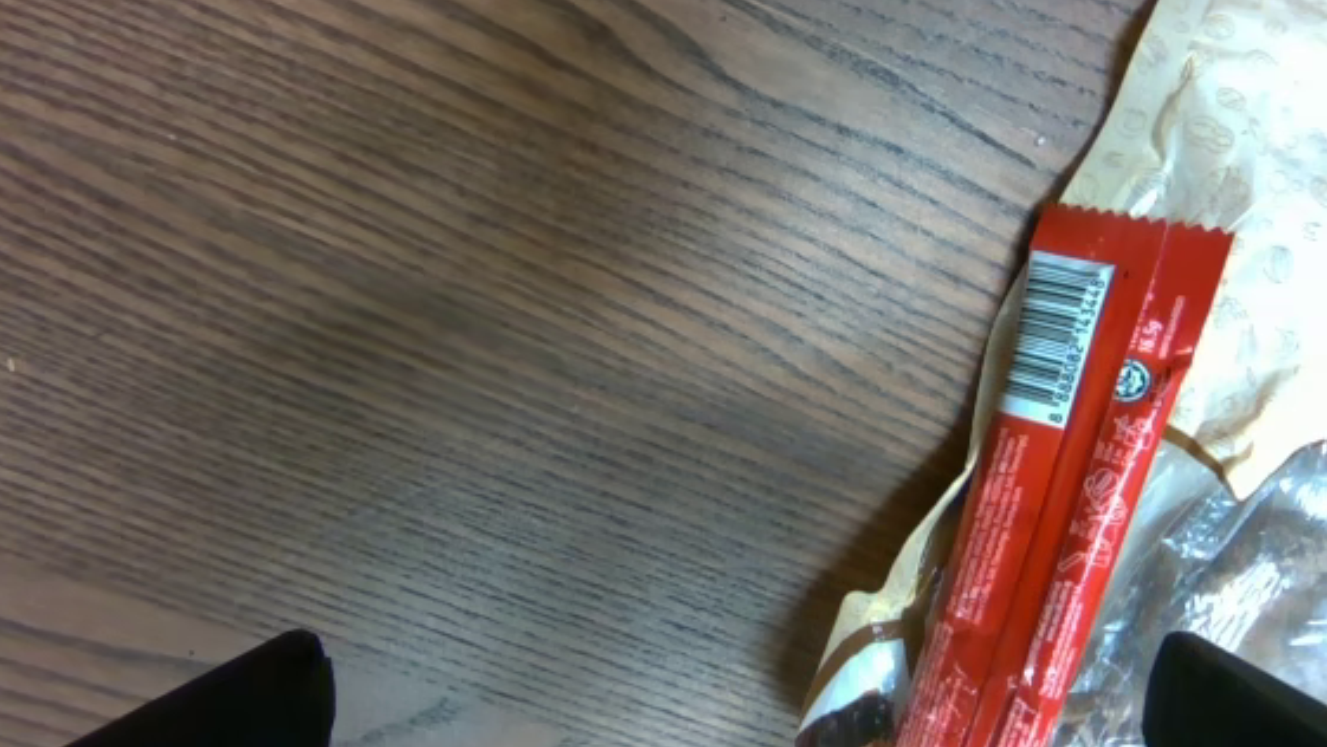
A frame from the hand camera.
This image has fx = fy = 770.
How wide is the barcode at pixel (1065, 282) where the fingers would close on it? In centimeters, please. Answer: Somewhere near 1.3 centimeters.
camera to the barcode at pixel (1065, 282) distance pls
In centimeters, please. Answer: About 14.8 centimeters from the camera.
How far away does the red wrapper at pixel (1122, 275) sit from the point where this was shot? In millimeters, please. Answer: 144 millimeters or so.
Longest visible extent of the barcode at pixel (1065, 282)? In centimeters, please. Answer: 3.2 centimeters end to end.
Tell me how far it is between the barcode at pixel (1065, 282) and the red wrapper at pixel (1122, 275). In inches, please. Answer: About 0.4 inches.
